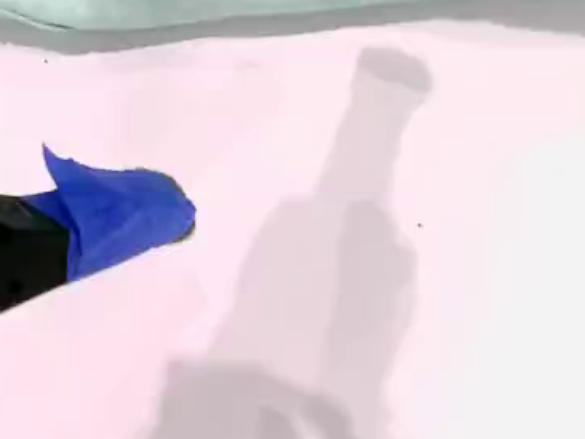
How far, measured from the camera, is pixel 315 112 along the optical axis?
164 millimetres

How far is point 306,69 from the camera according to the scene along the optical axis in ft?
0.54

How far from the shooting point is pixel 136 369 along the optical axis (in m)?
0.17

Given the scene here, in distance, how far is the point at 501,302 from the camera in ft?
0.49

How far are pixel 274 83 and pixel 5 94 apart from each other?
0.09 m

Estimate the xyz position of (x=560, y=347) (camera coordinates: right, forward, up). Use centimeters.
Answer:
(5.8, 14.4, -2.8)

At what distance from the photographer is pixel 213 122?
17.2cm

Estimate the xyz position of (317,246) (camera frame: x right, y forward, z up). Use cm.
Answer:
(0.6, 16.2, -0.7)

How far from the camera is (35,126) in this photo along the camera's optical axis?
18.9 centimetres

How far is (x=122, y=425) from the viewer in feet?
0.56

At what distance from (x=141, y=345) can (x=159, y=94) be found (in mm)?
71

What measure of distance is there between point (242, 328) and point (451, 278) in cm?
5.4

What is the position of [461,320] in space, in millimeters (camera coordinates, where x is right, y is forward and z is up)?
(39, 151, -24)

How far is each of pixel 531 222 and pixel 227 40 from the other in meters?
0.09

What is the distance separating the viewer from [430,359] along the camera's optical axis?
6.00 inches

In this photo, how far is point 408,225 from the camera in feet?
0.51

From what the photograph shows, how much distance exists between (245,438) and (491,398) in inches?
2.42

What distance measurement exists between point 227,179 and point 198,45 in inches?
1.52
